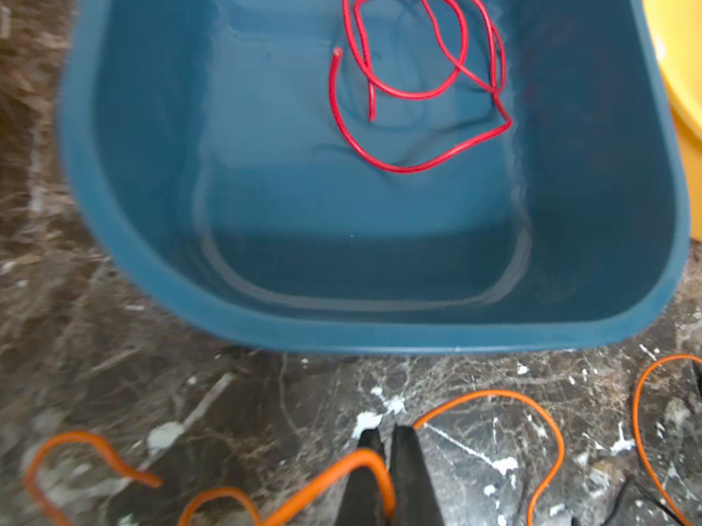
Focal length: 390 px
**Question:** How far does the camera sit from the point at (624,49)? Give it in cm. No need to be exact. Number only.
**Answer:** 13

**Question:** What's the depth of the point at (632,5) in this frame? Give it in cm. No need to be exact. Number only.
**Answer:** 12

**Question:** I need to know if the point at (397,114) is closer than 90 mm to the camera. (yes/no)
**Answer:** no

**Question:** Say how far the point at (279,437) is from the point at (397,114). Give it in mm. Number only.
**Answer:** 126

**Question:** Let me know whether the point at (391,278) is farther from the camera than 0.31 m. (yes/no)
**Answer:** no

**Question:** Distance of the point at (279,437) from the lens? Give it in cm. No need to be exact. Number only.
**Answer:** 14

